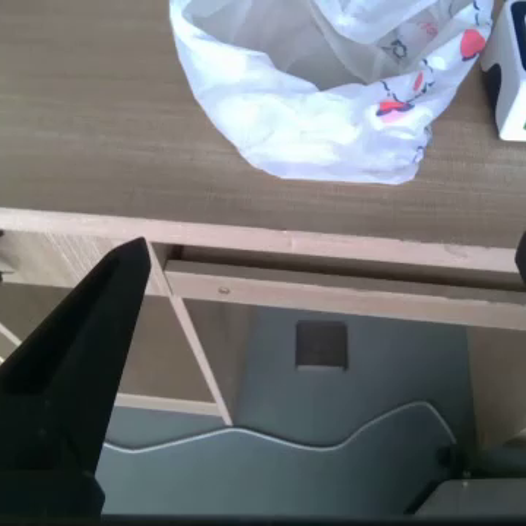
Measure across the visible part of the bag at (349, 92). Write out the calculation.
Real size ≈ 21.3 cm
Edge pixels: (193, 92), (455, 92)
Size in the image = 455 - 193 = 262 px
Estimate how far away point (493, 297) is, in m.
0.457
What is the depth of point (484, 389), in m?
0.948
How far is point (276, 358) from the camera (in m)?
1.060
